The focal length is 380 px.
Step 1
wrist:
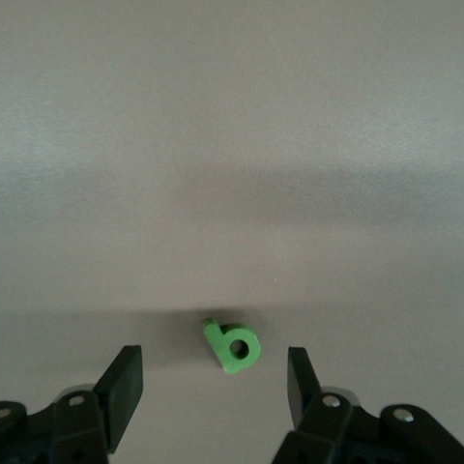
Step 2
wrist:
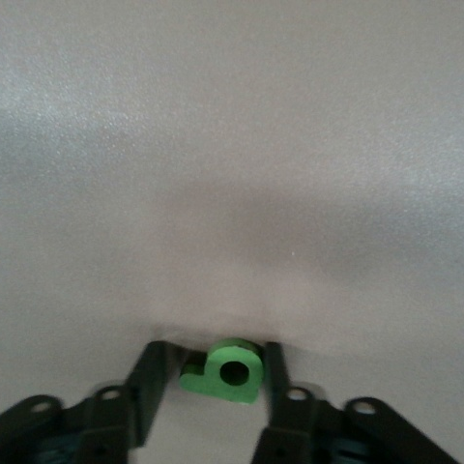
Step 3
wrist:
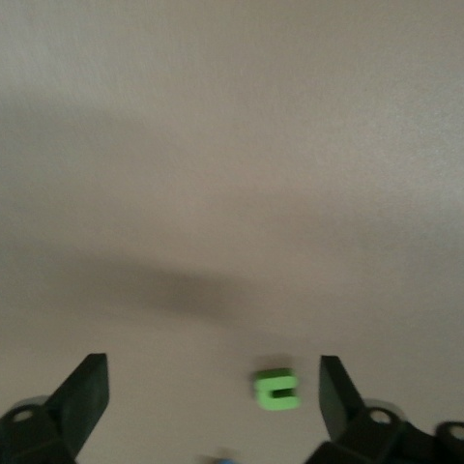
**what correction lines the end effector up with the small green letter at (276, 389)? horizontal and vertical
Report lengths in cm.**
right 3.4, down 3.4

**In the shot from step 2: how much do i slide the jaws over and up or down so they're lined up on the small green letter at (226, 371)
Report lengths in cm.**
right 0.6, up 0.9

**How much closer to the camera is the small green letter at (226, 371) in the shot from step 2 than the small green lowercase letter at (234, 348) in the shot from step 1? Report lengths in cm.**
5.8

